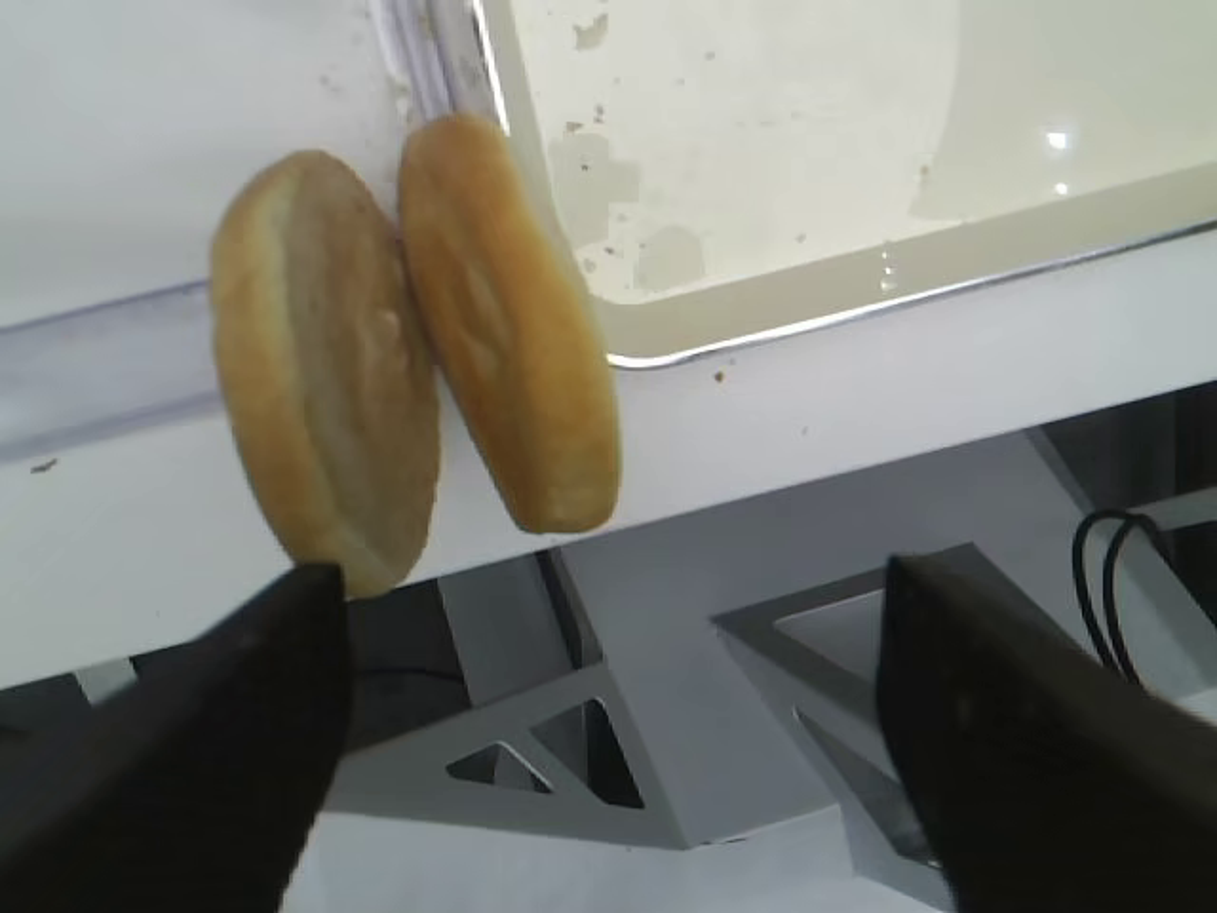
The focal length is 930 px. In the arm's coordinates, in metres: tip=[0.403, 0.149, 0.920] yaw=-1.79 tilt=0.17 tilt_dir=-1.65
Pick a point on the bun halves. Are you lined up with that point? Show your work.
Bun halves: pixel (409, 350)
Spot straight below the gripper: (563, 468)
Offset right in the picture ~ -0.028 m
Offset up in the picture ~ 0.007 m
Picture right, in the arm's axes = (cos(yaw), sin(yaw)) = (cos(-1.79), sin(-1.79)) = (-0.217, -0.976)
Picture up, in the arm's axes = (-sin(yaw), cos(yaw)) = (0.976, -0.217)
Move = offset right * picture right + offset up * picture up = -0.028 * (-0.217, -0.976) + 0.007 * (0.976, -0.217) = (0.013, 0.026) m
Target = tip + move = (0.403, 0.149) + (0.013, 0.026) = (0.416, 0.175) m
Length of the move = sqrt(0.013**2 + 0.026**2) = 0.029 m
Lined up (within 0.02 m)? 0.029 >= 0.02, so no
